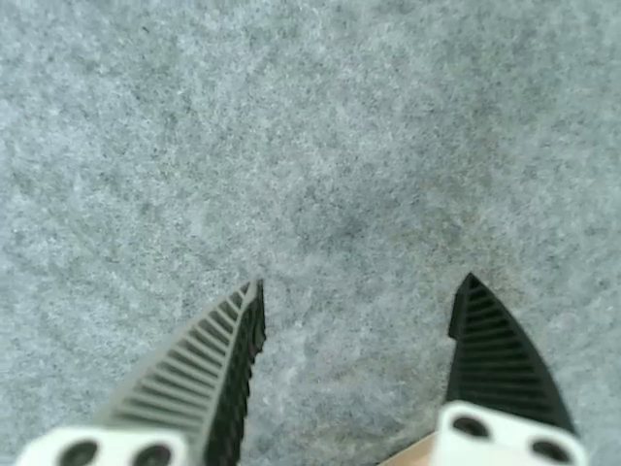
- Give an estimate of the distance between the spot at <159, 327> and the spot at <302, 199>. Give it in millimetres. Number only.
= 77
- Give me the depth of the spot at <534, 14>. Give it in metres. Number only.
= 0.162
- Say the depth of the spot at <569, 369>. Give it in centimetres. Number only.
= 21.9
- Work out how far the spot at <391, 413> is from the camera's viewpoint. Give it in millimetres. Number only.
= 208
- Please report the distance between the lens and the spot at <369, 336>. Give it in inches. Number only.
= 7.6
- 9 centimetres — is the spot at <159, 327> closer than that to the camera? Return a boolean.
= False
